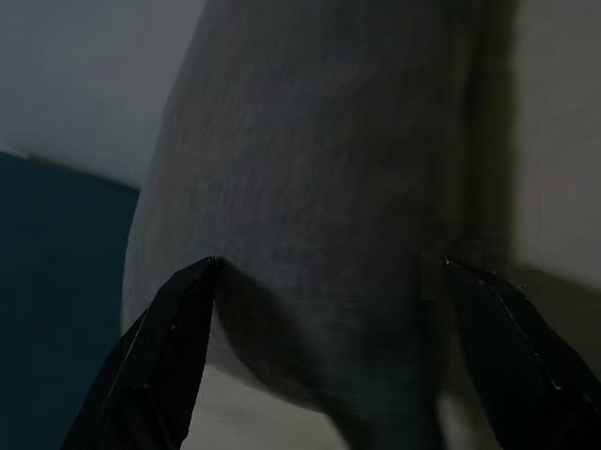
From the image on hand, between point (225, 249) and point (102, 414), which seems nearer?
point (102, 414)

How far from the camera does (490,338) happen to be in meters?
0.082

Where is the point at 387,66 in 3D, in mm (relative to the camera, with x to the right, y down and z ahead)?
(22, -41, 101)

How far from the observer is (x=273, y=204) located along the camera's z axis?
9.9cm

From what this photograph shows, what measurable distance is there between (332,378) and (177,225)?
0.237 ft

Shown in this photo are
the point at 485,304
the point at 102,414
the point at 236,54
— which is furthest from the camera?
the point at 236,54

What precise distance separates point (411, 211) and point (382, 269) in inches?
0.63

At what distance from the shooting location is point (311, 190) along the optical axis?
0.309 ft

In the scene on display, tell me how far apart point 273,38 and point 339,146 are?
0.044 metres

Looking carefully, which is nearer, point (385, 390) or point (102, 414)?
point (102, 414)

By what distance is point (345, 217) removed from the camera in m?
0.091

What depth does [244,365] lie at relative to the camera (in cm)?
10.2

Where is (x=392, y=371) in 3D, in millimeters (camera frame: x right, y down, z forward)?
(21, 35, 88)

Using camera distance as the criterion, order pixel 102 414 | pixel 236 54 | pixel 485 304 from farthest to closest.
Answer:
pixel 236 54 > pixel 485 304 > pixel 102 414

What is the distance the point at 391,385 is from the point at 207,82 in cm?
11.8

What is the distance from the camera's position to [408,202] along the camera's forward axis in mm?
93

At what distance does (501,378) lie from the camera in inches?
3.09

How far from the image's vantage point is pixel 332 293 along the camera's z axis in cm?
8.9

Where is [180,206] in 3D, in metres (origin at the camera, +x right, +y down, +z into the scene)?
(-0.042, -0.005, 0.131)

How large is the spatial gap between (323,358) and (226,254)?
39 mm

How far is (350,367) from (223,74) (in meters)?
0.104

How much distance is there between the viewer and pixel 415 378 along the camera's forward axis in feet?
0.291
